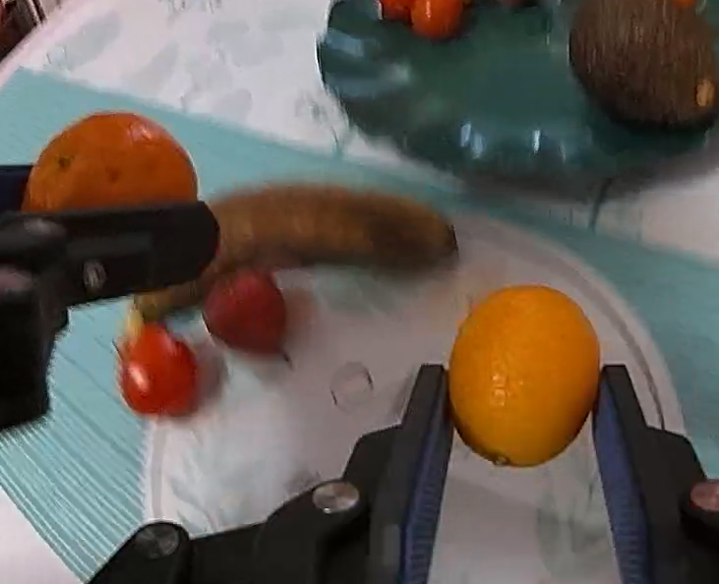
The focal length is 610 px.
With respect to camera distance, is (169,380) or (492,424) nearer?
(492,424)

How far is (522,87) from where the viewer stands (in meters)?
0.266

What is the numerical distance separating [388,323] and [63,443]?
0.540 feet

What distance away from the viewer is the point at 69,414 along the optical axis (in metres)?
0.258

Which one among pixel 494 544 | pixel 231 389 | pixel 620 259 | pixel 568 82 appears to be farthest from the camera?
pixel 568 82

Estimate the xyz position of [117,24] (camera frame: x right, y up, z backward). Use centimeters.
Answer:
(-22.1, 21.5, -45.3)

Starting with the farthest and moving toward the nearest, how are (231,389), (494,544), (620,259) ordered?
(231,389), (620,259), (494,544)

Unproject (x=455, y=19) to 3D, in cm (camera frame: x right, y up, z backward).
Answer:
(4.6, 14.3, -29.0)

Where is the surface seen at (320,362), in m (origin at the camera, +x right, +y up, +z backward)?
(-0.016, -0.027, -0.232)

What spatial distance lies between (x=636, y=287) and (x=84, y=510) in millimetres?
247

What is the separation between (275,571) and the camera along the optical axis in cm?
7.3

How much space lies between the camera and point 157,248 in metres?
0.120

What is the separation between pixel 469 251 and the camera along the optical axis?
0.774 ft

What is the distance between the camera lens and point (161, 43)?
0.404m

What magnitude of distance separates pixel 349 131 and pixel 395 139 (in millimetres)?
52

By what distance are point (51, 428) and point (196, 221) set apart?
0.627 feet

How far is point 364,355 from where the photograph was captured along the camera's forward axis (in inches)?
8.95

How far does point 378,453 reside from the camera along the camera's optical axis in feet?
0.323

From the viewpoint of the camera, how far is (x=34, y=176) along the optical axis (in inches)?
5.03

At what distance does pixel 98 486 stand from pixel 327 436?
110mm

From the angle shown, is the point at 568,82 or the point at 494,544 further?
the point at 568,82

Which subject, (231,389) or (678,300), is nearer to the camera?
(678,300)

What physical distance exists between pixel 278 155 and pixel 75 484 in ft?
0.612
